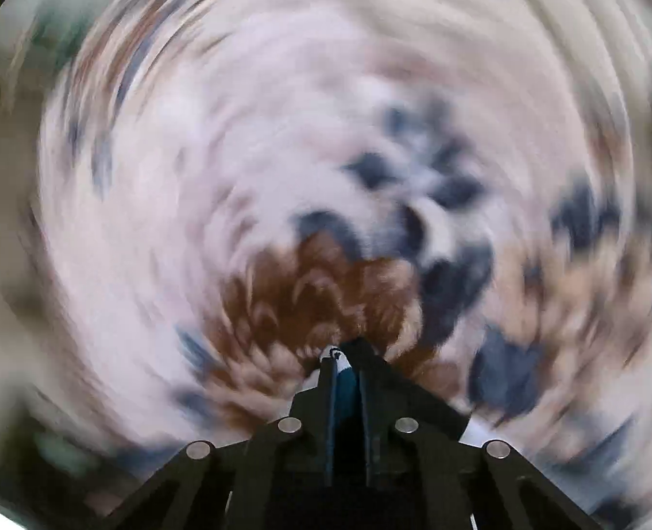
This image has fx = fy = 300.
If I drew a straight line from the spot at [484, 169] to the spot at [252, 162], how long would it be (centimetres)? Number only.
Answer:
9.8
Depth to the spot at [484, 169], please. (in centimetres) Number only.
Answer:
9.4
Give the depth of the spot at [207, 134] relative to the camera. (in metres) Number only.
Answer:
0.139
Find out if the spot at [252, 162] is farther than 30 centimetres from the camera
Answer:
No
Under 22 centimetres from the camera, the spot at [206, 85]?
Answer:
Yes
